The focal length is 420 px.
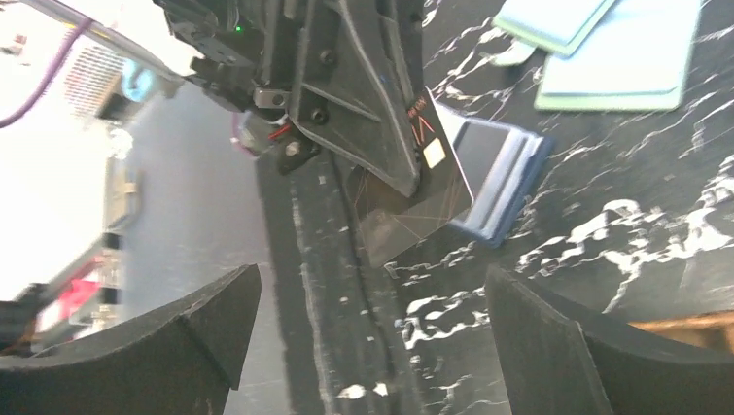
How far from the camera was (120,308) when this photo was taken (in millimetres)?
728

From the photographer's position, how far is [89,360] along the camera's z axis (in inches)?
2.69

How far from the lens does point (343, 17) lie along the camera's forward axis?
18.3cm

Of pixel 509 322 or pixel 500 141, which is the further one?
pixel 500 141

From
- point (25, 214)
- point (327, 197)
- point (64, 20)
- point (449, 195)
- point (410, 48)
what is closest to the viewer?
point (449, 195)

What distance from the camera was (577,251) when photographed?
0.314 meters

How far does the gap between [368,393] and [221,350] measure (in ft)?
1.033

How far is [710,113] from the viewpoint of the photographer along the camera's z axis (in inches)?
11.29

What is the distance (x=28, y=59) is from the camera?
4.038 ft

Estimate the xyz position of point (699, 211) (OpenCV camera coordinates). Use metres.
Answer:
(0.223, 0.003, 0.274)

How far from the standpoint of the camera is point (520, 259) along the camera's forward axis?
13.33 inches

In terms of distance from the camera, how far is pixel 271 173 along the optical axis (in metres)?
0.570

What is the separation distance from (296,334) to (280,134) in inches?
10.30

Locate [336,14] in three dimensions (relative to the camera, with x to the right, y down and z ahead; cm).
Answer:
(-1.4, -9.0, 19.7)

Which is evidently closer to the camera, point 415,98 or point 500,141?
point 415,98

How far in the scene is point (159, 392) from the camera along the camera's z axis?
8.0 cm

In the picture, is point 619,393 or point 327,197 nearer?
point 619,393

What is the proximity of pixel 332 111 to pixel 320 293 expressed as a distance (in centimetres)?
28.2

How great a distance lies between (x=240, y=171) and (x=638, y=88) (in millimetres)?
494

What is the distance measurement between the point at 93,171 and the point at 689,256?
42.10 inches

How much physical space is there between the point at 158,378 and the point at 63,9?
68.4 centimetres

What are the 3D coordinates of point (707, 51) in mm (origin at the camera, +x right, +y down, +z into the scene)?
(246, -113, 299)

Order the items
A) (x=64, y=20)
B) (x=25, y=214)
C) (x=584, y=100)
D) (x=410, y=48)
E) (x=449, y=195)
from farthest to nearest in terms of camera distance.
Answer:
1. (x=25, y=214)
2. (x=64, y=20)
3. (x=584, y=100)
4. (x=410, y=48)
5. (x=449, y=195)
